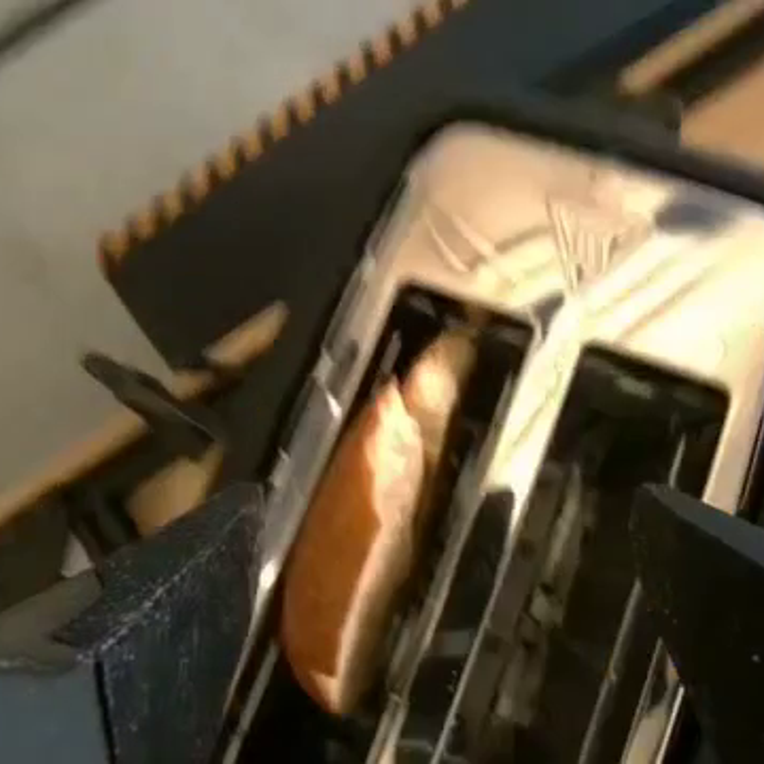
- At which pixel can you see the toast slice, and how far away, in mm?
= (366, 510), 148 millimeters
